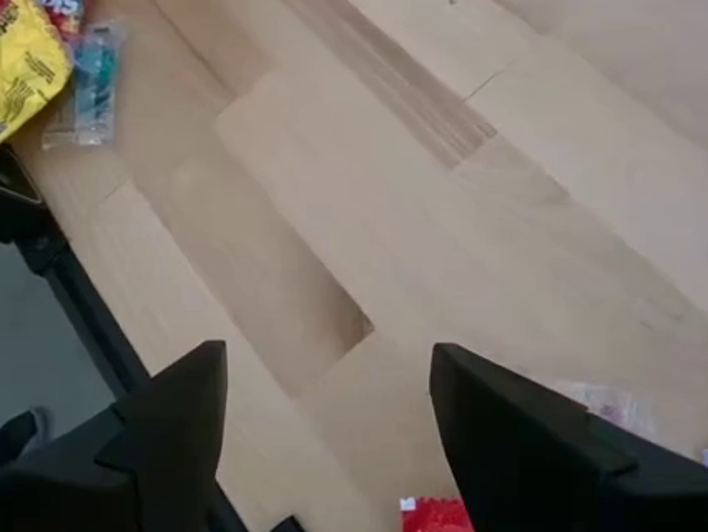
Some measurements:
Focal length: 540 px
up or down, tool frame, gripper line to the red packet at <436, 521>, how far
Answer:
down: 9.5 cm
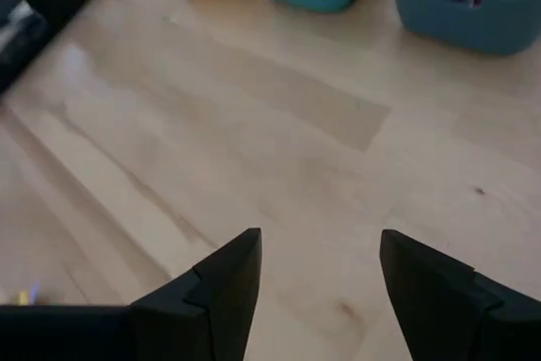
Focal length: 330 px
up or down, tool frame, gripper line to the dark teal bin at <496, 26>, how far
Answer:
up: 8.1 cm
